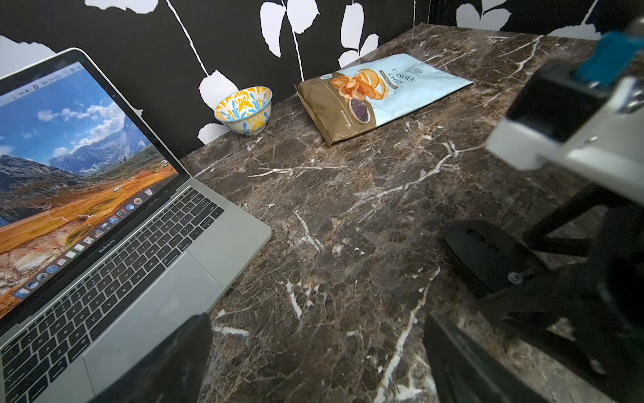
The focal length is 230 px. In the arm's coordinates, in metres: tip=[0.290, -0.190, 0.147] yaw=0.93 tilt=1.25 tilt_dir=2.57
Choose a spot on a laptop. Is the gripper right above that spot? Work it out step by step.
Laptop: pixel (126, 248)
Spot straight below the gripper: (349, 375)
Gap right in the image ≈ -0.314 m
Gap up in the image ≈ 0.153 m
Image right, in the arm's axes = (cos(yaw), sin(yaw)) = (cos(0.93), sin(0.93)) = (0.598, 0.802)
Image up, in the arm's axes = (-sin(yaw), cos(yaw)) = (-0.802, 0.598)
Move = gap right · image right + gap up · image up = -0.314 · (0.598, 0.802) + 0.153 · (-0.802, 0.598) = (-0.310, -0.160) m
Target = tip + move = (0.290, -0.190) + (-0.310, -0.160) = (-0.020, -0.350) m
Length of the move = √((-0.310)² + (-0.160)²) = 0.349 m
Lined up (within 0.02 m)? 0.349 ≥ 0.02, so no
